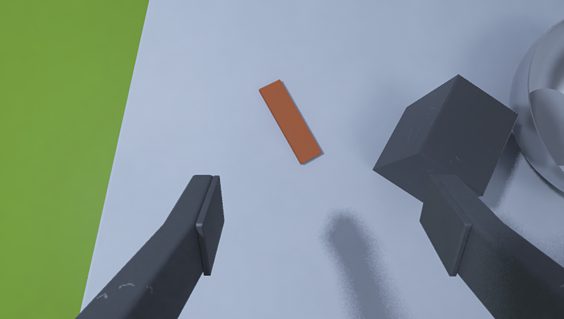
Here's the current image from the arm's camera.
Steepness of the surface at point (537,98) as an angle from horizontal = 0°
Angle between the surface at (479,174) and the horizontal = 0°
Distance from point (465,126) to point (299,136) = 10.2 cm
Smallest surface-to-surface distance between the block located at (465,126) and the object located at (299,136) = 3.9 cm
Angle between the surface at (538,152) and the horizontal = 80°
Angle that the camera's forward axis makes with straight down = 14°
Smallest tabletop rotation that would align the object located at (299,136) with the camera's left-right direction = 60°
